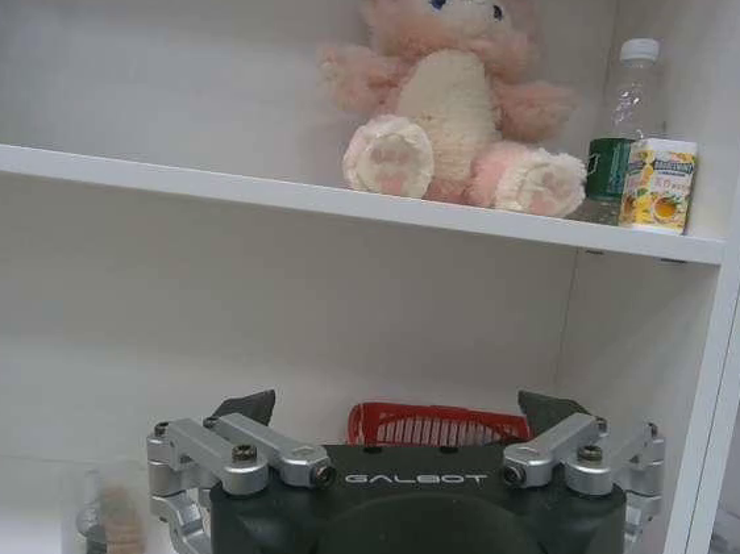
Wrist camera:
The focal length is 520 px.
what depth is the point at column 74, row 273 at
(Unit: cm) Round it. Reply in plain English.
Maybe 59 cm.
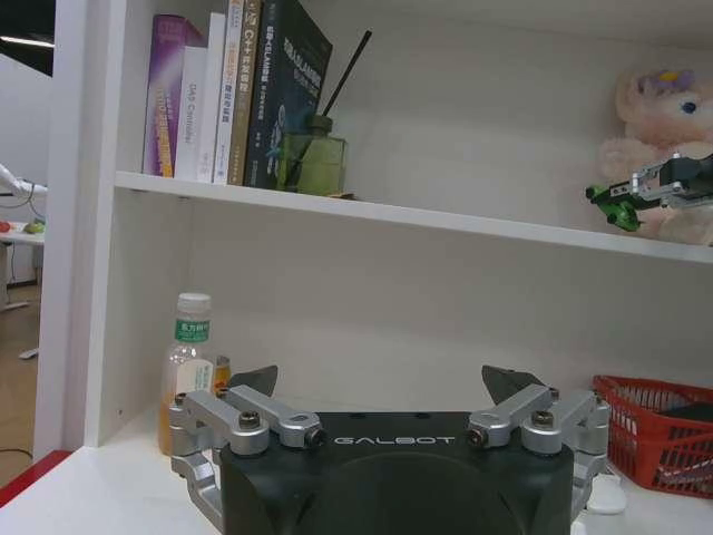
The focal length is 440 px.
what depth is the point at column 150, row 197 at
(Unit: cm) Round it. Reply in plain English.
Maybe 60 cm.
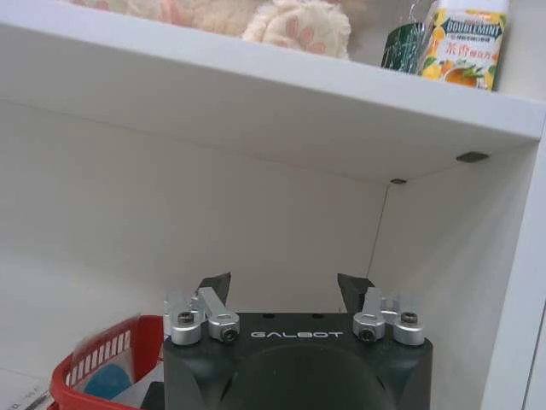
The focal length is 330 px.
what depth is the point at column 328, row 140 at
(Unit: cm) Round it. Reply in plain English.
Maybe 25 cm.
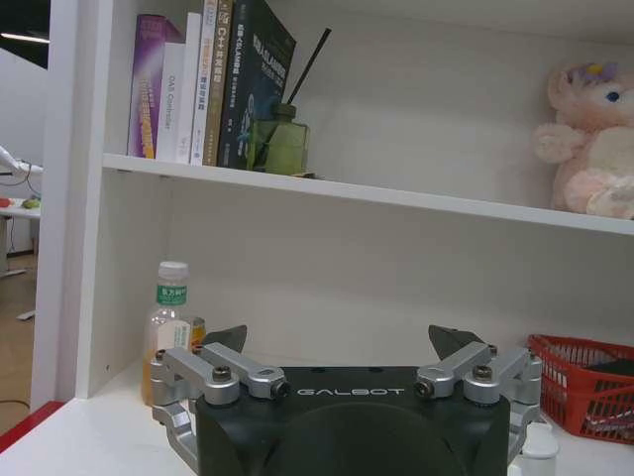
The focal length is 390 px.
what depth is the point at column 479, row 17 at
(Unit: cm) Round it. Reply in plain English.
Maybe 67 cm.
